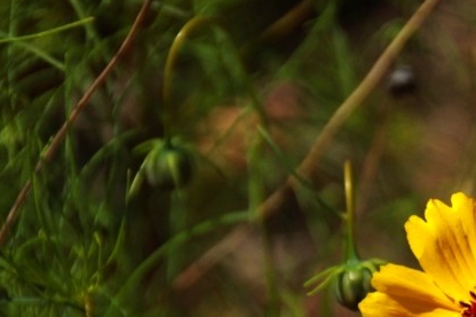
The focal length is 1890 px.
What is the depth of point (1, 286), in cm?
30.3
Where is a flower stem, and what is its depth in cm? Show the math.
Position in the image: (350, 213)
Edges: (347, 160), (352, 261)
Size in pixels = sqrt((352 - 347)^2 + (261 - 160)^2) = 101 px
Actual size ≈ 1.4 cm
Distance from the camera = focal length * actual size / size in pixels = 1890 * 1.4 / 101 = 26.2 cm
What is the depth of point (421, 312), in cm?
27.0
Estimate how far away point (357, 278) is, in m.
0.271
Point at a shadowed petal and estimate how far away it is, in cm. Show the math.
Position in the image: (451, 245)
Edges: (441, 201), (462, 299)
Size in pixels = sqrt((462 - 441)^2 + (299 - 201)^2) = 100 px
Actual size ≈ 1.4 cm
Distance from the camera = focal length * actual size / size in pixels = 1890 * 1.4 / 100 = 26.5 cm
